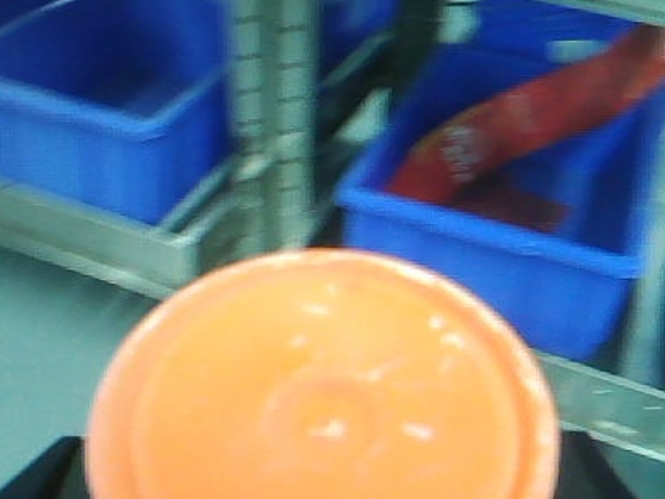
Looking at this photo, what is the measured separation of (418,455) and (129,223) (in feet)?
3.881

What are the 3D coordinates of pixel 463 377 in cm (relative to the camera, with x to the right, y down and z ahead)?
(1.5, 1.4, 9.5)

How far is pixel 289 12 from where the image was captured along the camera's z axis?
97.4cm

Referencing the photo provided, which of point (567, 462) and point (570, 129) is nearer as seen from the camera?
point (567, 462)

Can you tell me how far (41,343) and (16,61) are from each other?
452mm

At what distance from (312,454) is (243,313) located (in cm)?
2.1

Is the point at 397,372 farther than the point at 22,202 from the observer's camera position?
No

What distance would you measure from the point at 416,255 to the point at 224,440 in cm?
99.8

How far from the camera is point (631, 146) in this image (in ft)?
4.300

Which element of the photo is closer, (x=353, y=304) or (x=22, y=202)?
(x=353, y=304)

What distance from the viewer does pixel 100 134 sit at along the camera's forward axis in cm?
115.0

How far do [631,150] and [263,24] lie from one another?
0.640 metres

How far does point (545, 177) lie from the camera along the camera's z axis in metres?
1.350

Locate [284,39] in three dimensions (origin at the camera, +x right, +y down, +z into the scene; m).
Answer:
(-0.058, -0.249, 1.000)

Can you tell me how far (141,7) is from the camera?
1494 mm

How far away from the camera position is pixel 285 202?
46.89 inches

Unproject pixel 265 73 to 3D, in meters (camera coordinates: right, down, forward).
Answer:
(-0.083, -0.216, 1.035)

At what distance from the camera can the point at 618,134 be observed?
4.325ft

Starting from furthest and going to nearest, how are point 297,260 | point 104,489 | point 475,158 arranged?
1. point 475,158
2. point 297,260
3. point 104,489

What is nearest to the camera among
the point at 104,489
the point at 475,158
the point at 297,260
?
the point at 104,489

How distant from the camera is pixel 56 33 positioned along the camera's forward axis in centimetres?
139.5

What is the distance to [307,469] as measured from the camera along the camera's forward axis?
0.086 metres
